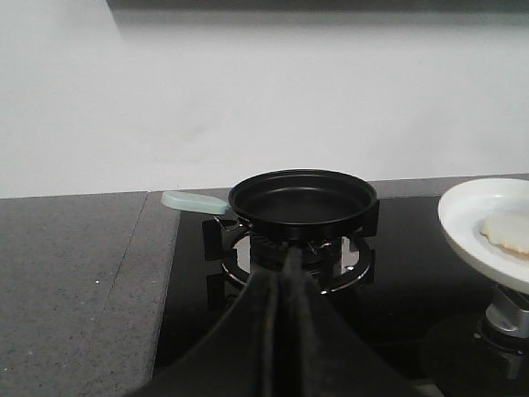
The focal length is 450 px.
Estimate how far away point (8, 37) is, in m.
0.649
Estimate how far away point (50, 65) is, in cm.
67.4
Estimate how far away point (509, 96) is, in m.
0.803
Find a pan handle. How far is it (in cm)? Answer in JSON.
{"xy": [181, 201], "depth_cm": 41.9}
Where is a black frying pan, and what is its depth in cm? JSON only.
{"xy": [291, 206], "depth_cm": 56.1}
